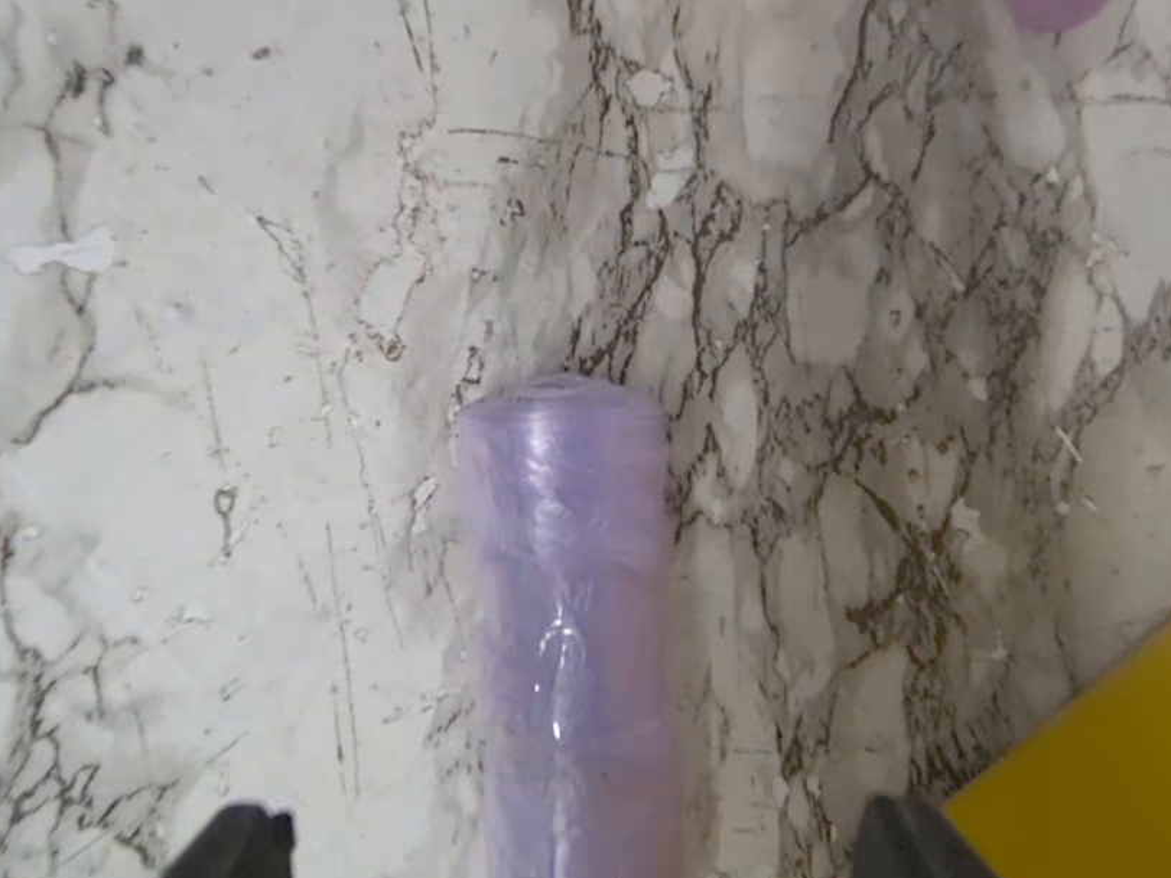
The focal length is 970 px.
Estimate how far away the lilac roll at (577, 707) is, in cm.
16.4
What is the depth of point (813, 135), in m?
0.210
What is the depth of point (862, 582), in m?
0.214
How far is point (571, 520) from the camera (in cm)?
15.6
